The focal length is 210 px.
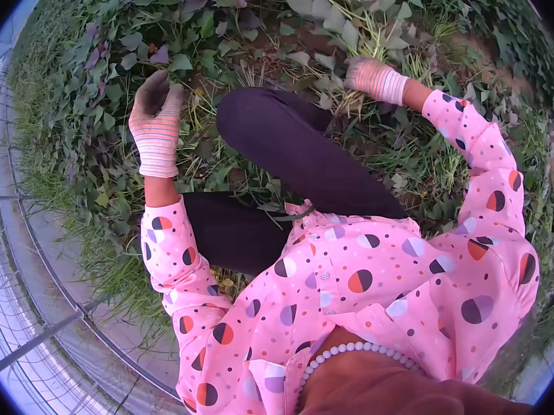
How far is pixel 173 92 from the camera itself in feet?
0.74

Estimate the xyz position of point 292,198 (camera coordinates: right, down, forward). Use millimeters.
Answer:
(49, -27, 662)

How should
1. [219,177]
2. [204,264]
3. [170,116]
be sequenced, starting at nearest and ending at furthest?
[170,116] → [204,264] → [219,177]

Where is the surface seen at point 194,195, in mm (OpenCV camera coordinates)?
(-192, -27, 469)

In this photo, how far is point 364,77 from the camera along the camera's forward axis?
0.34 meters

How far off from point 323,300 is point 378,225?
0.449 feet

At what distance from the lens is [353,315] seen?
0.16 m

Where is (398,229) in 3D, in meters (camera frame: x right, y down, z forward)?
(0.171, 0.031, 0.265)

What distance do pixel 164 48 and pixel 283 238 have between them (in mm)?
657

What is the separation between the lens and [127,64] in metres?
0.43

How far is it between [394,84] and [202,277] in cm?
50.9

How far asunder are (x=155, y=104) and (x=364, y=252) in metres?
0.37

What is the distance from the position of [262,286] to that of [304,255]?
0.258 ft

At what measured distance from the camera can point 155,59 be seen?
43.5cm

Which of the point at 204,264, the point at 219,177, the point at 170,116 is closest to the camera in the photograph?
the point at 170,116

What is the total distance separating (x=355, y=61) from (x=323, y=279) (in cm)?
42.2

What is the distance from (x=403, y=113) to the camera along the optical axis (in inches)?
19.74

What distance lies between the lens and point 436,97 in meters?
0.26

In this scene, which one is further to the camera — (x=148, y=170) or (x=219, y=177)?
(x=219, y=177)

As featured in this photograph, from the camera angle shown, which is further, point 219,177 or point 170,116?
point 219,177

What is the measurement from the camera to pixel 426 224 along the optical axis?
619 mm

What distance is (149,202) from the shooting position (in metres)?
0.26
